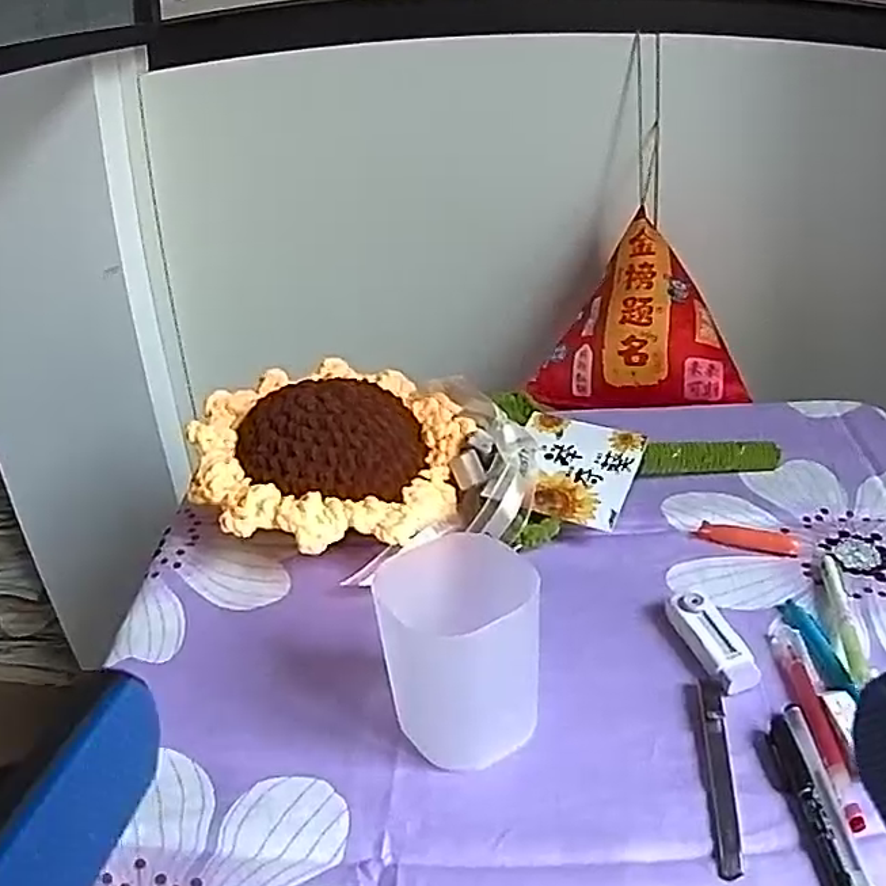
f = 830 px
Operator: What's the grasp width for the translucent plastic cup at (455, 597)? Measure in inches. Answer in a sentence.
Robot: It's about 2.7in across.
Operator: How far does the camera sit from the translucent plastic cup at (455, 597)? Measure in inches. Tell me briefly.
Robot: 15.4in from the camera.
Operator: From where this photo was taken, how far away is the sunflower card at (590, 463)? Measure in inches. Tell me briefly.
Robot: Close to 22.9in.
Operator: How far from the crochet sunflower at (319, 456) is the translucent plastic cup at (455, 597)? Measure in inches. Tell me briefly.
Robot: Estimated: 7.1in.
